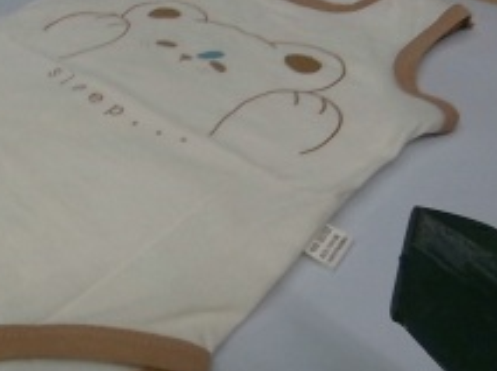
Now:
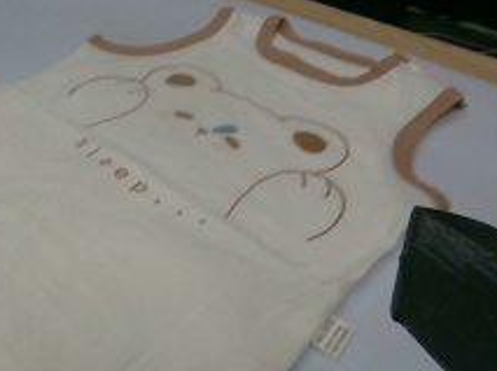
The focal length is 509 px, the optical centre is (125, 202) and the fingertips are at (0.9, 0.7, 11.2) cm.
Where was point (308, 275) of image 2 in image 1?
[301, 186]
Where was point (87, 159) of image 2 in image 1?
[60, 87]
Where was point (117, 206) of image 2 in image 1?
[91, 128]
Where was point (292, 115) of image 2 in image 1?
[284, 40]
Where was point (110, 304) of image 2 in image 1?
[78, 221]
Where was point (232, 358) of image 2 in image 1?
[213, 269]
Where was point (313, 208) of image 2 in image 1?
[307, 124]
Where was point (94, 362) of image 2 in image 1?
[56, 278]
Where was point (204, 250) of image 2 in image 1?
[184, 167]
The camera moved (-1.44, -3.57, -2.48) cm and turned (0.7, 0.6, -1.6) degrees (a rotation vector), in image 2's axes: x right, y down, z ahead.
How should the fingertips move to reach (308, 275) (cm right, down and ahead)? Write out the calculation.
In image 1: (301, 186)
Lens distortion: small
With the camera's turn undone = (301, 186) rotated by (-0.7, -0.6, 1.6) degrees = (295, 197)
Parallax in y = 197 - 275 = -78 px
Pixels from centre = 197 - 202 = -5 px
Depth = (focal length * move down - pixels from centre * move ahead) / parallax = (509 * (-3.57) - (-5) * (-2.48)) / (-78) = (-1817.13 - 12.4) / (-78) = -1829.53 / (-78) = 23.5 cm
Right of the camera = (x - centre x) * depth / focal length = (308 - 125) * 23.5 / 509 = 8.4 cm
Down from the camera = (y - centre y) * depth / focal length = (275 - 202) * 23.5 / 509 = 3.4 cm
Offset = (right, down, depth) - fingertips = (8.4, 3.4, 23.5) - (0.9, 0.7, 11.2) = (7.5, 2.7, 12.3) cm
If I closed now, would that point be between the fingertips? no
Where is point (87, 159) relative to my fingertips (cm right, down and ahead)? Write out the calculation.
In image 1: (60, 87)
Lens distortion: small
With the camera's turn undone = (60, 87) rotated by (-0.7, -0.6, 1.6) degrees = (58, 92)
Parallax in y = 92 - 159 = -67 px
Pixels from centre = 92 - 202 = -110 px
Depth = (focal length * move down - pixels from centre * move ahead) / parallax = (509 * (-3.57) - (-110) * (-2.48)) / (-67) = (-1817.13 - 272.8) / (-67) = -2089.93 / (-67) = 31.2 cm
Right of the camera = (x - centre x) * depth / focal length = (87 - 125) * 31.2 / 509 = -2.3 cm
Down from the camera = (y - centre y) * depth / focal length = (159 - 202) * 31.2 / 509 = -2.6 cm
Offset = (right, down, depth) - fingertips = (-2.3, -2.6, 31.2) - (0.9, 0.7, 11.2) = (-3.2, -3.3, 20.0) cm
If I closed now, would that point be between the fingertips? no
